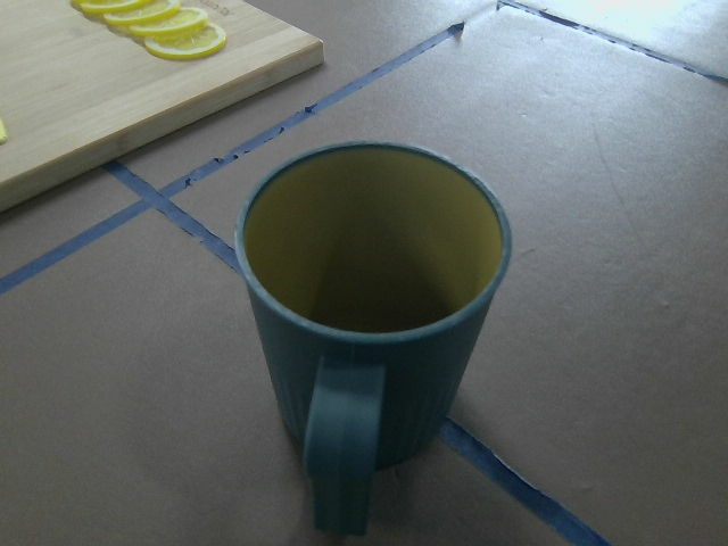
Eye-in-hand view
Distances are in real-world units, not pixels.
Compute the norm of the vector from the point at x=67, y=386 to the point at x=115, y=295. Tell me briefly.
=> roughly 2.0 inches
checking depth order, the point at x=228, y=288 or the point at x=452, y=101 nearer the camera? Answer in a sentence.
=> The point at x=228, y=288 is the nearer one.
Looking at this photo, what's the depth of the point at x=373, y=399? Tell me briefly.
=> Looks like 5.3 inches.
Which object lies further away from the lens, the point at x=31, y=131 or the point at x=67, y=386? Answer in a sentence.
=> The point at x=31, y=131 is further away.
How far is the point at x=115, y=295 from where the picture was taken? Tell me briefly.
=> About 10.2 inches from the camera.
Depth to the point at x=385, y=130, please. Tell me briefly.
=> 14.0 inches from the camera.
